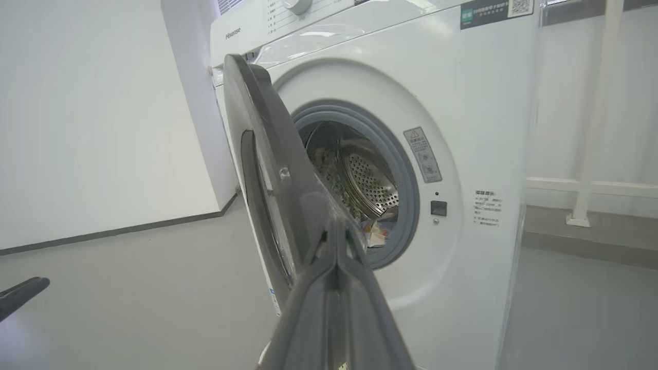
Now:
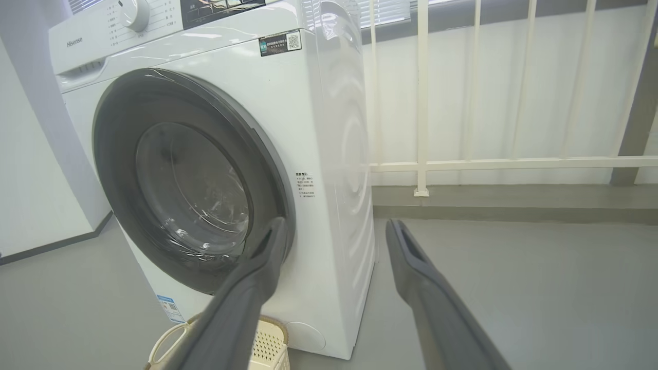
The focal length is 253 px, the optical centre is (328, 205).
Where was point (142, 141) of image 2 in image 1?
hidden
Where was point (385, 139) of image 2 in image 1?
[535, 147]
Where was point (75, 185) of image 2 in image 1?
[211, 170]
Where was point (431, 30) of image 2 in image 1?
[625, 7]
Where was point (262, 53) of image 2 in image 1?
[463, 25]
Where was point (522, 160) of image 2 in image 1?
out of view
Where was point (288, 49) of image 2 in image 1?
[507, 16]
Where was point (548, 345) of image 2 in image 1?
out of view
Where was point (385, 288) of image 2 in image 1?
[527, 343]
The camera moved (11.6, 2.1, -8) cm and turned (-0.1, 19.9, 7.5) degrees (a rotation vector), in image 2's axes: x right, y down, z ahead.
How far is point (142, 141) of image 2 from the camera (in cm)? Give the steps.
Same point in image 1: hidden, so can't triangulate
Depth by eye: about 52.3 cm
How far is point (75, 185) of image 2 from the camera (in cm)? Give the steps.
Same point in image 1: (211, 170)
Lens distortion: too large to triangulate
Depth by eye: about 154.6 cm
